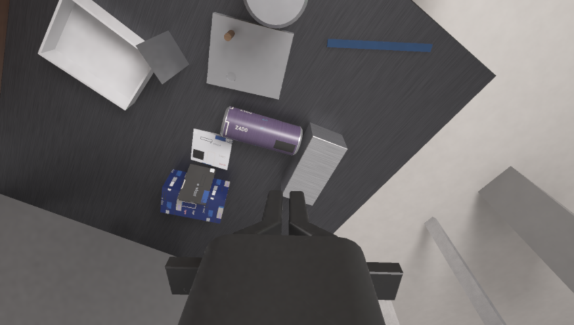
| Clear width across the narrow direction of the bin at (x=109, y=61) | 98 mm |
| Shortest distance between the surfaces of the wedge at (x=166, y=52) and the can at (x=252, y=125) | 87 mm |
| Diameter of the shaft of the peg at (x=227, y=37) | 10 mm |
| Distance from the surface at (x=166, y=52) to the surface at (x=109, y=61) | 111 mm |
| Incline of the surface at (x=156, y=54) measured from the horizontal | 79° |
